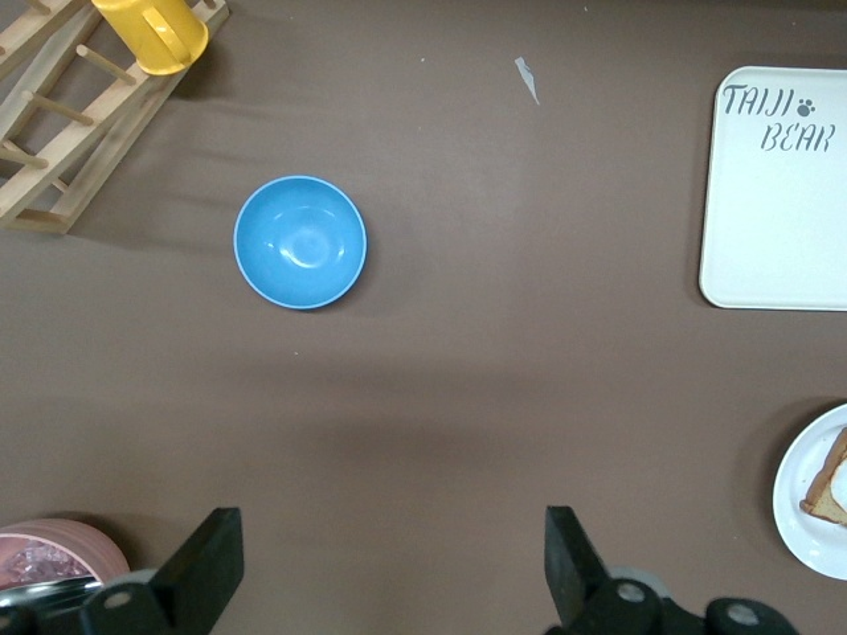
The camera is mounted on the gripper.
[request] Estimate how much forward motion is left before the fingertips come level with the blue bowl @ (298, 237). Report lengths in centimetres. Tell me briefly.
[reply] 40.3 cm forward.
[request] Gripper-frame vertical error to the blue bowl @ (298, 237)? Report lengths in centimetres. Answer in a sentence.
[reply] You'd move 12.1 cm up.
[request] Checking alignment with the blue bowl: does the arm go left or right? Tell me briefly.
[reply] Looks like left.
